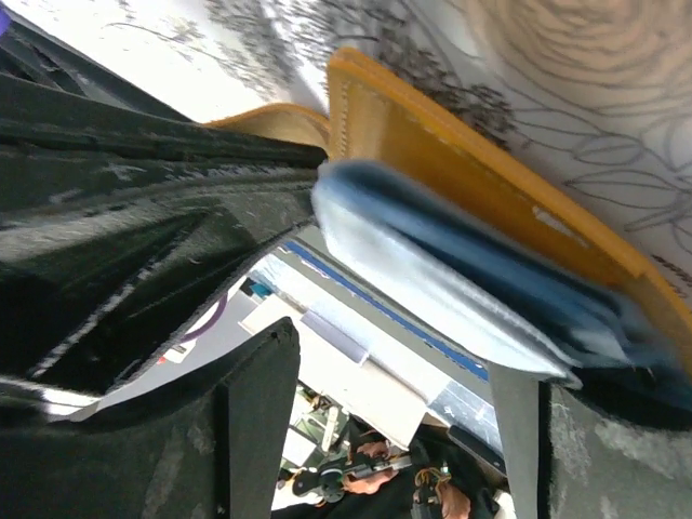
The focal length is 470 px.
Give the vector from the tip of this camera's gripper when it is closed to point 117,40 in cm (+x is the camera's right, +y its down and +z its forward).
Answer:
(-9.9, -10.1, 3.3)

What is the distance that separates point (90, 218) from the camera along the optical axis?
0.09 metres

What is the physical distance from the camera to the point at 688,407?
74mm

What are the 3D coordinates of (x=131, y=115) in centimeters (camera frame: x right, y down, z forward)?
(-4.4, -3.0, 10.1)

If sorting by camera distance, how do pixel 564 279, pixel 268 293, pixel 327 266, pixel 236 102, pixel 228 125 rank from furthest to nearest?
pixel 268 293
pixel 327 266
pixel 236 102
pixel 228 125
pixel 564 279

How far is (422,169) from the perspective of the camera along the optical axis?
0.08m

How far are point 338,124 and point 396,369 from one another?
16.80 inches

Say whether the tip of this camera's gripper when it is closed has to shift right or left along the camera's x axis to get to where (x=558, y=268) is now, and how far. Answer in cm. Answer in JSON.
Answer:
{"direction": "right", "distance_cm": 2.0}

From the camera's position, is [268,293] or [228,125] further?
[268,293]

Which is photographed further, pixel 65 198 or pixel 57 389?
pixel 57 389

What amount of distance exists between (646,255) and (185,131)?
0.310 feet

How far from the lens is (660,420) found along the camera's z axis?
63mm

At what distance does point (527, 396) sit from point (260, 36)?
0.10 m

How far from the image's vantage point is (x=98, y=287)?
106 millimetres

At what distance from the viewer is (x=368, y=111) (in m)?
0.08

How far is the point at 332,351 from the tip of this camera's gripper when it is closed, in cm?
45.1

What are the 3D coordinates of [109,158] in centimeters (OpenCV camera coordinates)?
(-4.4, -1.9, 9.3)

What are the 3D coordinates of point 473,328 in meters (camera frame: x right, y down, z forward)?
(0.024, 0.013, 0.085)

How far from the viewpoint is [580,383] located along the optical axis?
0.273 ft

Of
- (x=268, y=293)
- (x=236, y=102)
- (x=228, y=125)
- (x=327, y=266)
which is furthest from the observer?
(x=268, y=293)

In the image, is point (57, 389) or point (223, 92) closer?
point (57, 389)

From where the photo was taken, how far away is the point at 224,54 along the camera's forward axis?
126 millimetres

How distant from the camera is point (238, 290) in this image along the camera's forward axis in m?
0.71

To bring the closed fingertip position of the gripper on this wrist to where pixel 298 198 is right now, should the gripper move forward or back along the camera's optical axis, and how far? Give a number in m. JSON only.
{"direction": "back", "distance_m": 0.032}
